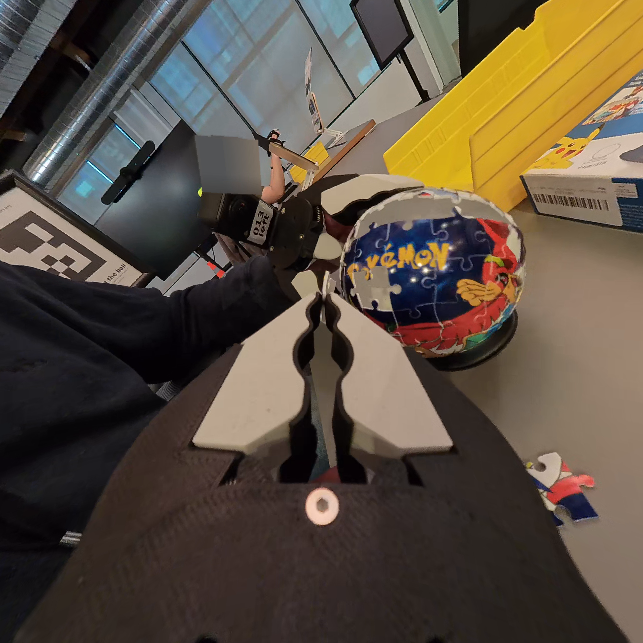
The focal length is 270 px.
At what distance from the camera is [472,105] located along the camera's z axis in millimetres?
414

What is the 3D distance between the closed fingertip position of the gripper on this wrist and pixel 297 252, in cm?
12.6

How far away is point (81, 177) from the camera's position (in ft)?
13.54

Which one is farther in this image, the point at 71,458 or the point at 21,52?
the point at 21,52

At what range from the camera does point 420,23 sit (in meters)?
3.68

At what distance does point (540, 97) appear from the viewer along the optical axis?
244 millimetres

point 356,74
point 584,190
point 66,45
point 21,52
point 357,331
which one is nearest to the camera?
point 357,331

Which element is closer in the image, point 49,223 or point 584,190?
point 584,190

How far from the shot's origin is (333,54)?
3.96 m

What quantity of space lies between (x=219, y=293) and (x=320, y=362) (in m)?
0.18

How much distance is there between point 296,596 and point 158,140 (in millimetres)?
5230

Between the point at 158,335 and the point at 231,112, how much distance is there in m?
5.02

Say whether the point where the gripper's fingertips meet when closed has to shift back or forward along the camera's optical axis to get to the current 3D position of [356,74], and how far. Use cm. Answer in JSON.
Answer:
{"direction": "forward", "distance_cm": 394.6}

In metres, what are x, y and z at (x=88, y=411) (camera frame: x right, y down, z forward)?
(-0.204, 0.079, 0.236)

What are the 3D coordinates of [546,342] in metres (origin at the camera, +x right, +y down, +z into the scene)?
(0.158, 0.014, 0.189)

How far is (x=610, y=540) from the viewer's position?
0.390 feet

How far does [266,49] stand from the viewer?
3830mm

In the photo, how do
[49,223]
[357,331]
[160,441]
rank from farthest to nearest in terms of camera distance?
1. [49,223]
2. [357,331]
3. [160,441]

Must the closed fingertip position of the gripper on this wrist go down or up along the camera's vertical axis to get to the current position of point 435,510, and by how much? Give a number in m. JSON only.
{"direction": "down", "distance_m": 0.049}

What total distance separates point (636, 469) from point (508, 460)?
0.13 metres

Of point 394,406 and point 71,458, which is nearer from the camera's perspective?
point 394,406

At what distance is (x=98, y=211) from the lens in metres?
4.33

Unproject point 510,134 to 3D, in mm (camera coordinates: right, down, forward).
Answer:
(179, -177, 256)

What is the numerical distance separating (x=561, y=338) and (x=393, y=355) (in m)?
0.17

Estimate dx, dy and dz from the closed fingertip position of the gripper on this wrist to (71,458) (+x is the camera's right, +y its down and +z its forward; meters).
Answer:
(-0.197, 0.123, 0.059)

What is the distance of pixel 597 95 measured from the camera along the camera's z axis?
0.26 m

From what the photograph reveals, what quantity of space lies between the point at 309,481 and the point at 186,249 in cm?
385.9
